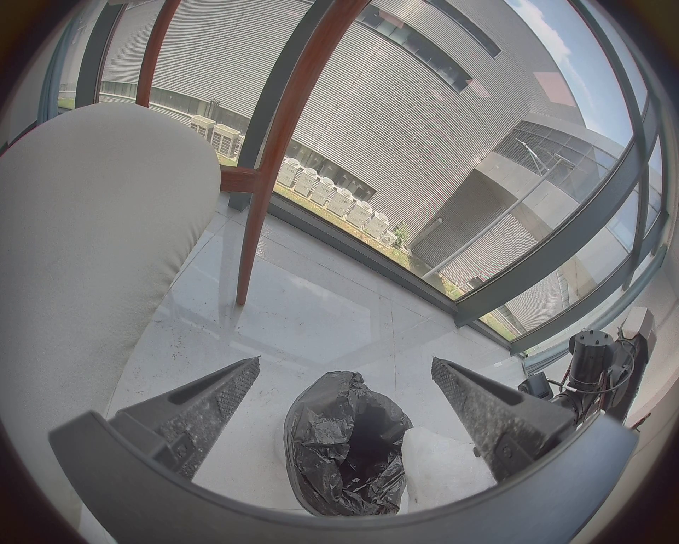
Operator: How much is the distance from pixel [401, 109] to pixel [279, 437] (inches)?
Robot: Roughly 40.8 inches in a straight line.
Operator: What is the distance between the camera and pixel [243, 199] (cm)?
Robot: 62.6 centimeters or so.
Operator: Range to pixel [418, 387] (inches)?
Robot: 25.6 inches, roughly.
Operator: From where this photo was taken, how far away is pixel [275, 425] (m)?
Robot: Depth: 0.352 meters.
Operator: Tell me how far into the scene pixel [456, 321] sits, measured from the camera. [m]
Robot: Looks like 1.126 meters.
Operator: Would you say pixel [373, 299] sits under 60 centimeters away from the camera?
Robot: No.
